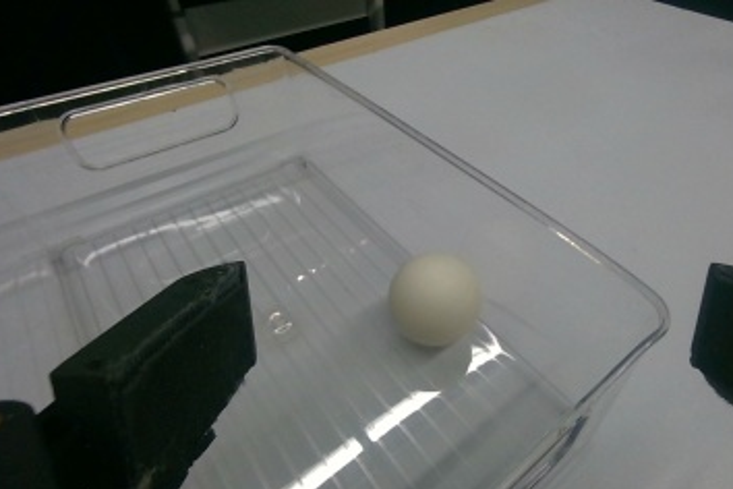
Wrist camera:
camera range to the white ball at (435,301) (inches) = 7.6
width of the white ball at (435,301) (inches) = 1.7
